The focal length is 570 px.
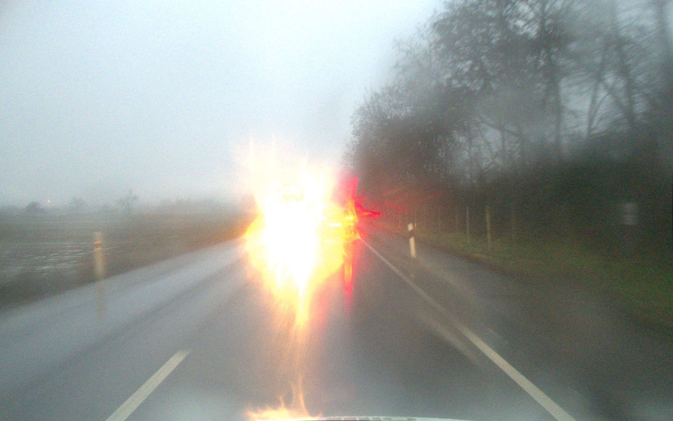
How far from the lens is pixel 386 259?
17.2 meters

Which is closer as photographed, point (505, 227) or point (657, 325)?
point (657, 325)

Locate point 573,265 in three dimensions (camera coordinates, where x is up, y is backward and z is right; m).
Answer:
(-1.54, -15.54, 6.36)

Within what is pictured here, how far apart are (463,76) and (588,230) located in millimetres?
8878

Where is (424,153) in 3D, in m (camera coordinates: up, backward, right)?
(3.03, -33.73, 4.90)

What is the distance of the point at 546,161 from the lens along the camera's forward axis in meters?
22.6

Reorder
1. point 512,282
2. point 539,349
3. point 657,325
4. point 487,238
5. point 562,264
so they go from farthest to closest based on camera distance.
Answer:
point 487,238
point 562,264
point 512,282
point 657,325
point 539,349

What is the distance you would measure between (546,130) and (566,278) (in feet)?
48.3

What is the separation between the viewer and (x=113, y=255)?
18180 millimetres

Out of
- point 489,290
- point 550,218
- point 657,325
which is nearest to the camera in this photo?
point 657,325

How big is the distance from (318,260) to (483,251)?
6440mm

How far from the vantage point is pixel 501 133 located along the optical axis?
2744cm

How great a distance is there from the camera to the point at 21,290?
11810 millimetres

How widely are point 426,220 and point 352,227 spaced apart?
65.4ft

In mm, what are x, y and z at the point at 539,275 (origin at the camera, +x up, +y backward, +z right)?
(-1640, -14303, 4987)

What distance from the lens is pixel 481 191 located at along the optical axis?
2783 cm

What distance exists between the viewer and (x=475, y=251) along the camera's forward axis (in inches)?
852

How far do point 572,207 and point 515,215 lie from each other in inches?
246

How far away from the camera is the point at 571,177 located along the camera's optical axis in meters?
17.7

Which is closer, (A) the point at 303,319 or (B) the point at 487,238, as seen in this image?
(A) the point at 303,319

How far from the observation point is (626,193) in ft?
50.2

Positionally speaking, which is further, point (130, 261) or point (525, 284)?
point (130, 261)

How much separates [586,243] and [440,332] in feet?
39.7
